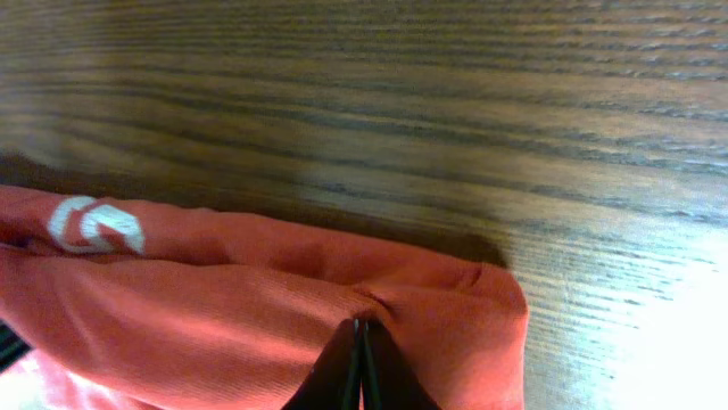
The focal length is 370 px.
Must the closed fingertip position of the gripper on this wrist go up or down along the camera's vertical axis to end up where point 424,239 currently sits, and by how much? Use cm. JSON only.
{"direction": "up", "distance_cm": 2.5}

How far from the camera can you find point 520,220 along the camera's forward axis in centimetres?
9.3

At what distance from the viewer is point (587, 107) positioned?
80mm

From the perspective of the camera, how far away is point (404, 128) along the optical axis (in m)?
0.10

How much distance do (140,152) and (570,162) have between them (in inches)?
5.79

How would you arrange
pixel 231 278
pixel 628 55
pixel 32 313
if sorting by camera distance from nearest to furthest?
pixel 628 55 → pixel 231 278 → pixel 32 313

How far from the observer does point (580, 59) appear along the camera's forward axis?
0.257 ft

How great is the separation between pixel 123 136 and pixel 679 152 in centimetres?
17.5

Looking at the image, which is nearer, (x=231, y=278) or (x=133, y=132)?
(x=231, y=278)

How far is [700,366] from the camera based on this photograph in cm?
8.7

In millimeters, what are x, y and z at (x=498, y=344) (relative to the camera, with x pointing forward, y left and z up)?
(90, -34, -35)

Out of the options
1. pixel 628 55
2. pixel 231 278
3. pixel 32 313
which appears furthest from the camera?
pixel 32 313

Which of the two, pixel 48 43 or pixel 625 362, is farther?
pixel 48 43

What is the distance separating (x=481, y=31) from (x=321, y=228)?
71 millimetres

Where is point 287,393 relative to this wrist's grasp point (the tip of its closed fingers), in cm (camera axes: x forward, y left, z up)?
(1.0, 2.1, -1.9)

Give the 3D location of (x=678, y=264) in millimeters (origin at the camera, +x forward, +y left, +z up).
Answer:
(82, -72, -14)

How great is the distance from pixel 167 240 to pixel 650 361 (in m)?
0.15

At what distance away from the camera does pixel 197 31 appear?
11.6 cm

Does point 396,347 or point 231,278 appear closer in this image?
point 396,347

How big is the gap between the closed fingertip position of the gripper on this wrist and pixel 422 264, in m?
0.03

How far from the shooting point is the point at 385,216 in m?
0.11

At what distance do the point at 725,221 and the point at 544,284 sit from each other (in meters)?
0.04

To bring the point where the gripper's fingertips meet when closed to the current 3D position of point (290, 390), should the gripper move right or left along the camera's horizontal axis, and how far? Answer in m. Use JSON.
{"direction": "left", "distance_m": 0.020}

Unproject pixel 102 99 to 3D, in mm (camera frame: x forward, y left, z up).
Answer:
(143, 101, 41)

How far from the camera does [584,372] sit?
9.9 centimetres

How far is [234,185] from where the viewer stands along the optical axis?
0.13 meters

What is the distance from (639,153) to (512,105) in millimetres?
28
